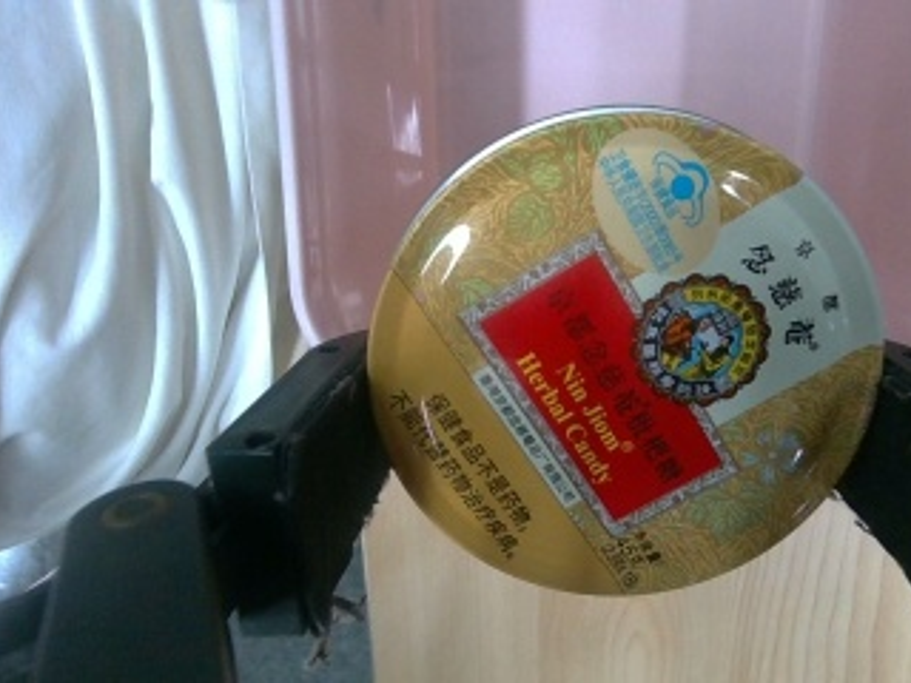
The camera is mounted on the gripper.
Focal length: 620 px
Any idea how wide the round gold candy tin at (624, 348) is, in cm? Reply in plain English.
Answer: The width across the round gold candy tin at (624, 348) works out to 6.4 cm.
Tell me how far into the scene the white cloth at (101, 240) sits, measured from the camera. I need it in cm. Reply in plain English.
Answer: The white cloth at (101, 240) lies at roughly 23.6 cm from the camera.
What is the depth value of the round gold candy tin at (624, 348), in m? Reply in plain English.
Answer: The depth of the round gold candy tin at (624, 348) is 0.077 m.
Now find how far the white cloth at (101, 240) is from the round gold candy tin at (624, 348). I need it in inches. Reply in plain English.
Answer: The actual distance between the round gold candy tin at (624, 348) and the white cloth at (101, 240) is close to 9.6 in.
